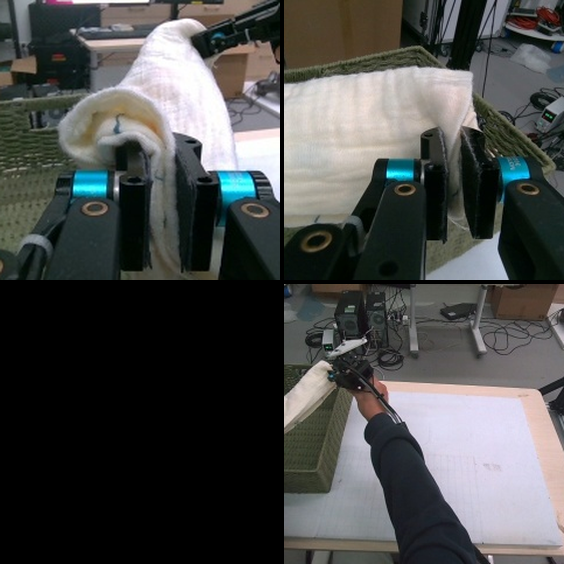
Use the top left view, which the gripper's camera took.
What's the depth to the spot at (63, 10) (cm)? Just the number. 276
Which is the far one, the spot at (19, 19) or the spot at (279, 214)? spot at (19, 19)
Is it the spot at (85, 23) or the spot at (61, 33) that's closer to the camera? spot at (85, 23)
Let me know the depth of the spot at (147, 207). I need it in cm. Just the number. 8
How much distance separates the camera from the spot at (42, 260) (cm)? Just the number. 6
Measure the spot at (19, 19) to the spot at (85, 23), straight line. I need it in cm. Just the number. 125
